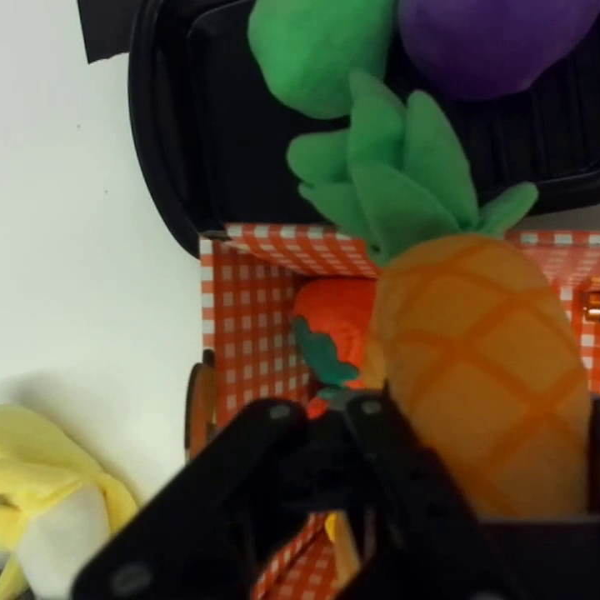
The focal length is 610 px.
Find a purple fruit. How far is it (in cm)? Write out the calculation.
Location: (483, 44)
Opposite edges: (406, 50), (570, 50)
Apparent span = 570 − 406 = 164 px
Physical span ≈ 6.8 cm
Depth = focal length × physical span ÷ apparent span = 610 × 6.8 ÷ 164 = 25.3 cm
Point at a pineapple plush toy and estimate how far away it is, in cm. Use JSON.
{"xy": [472, 352], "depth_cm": 13.0}
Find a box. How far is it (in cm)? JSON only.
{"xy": [261, 259], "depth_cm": 25.7}
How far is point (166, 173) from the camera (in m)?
0.321
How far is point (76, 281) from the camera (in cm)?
37.7
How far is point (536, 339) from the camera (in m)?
0.132
